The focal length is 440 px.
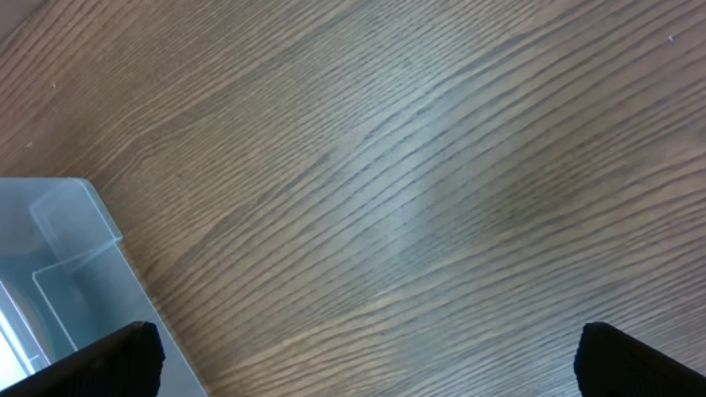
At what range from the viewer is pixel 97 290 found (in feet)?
1.349

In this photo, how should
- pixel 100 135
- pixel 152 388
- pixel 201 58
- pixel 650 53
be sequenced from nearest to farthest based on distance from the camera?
pixel 152 388, pixel 650 53, pixel 201 58, pixel 100 135

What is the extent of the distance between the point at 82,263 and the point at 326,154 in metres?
0.257

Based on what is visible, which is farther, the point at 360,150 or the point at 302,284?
the point at 302,284

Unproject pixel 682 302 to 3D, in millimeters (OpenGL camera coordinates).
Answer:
(232, -73, -301)

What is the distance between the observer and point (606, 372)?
8.3 centimetres

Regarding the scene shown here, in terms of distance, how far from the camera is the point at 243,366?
398 millimetres

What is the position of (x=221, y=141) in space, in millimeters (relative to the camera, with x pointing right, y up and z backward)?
(-111, 48, -371)

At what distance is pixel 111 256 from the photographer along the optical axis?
1.350 feet

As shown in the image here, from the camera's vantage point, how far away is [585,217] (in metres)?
0.309

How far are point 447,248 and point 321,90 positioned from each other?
0.518 ft

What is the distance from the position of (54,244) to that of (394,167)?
0.328 meters

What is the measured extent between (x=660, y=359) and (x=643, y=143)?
273mm

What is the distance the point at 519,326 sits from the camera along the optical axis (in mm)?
332

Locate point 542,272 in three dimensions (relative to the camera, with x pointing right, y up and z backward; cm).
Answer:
(14.1, -5.5, -32.2)

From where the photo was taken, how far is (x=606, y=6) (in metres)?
0.286

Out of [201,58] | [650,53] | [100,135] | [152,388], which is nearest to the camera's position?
[152,388]

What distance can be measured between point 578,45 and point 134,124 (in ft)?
1.200

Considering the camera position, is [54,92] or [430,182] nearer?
[430,182]

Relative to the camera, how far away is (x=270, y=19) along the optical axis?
0.345m

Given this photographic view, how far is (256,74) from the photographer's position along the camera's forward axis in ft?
1.164

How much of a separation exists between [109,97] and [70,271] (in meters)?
0.162

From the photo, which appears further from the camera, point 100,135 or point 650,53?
point 100,135
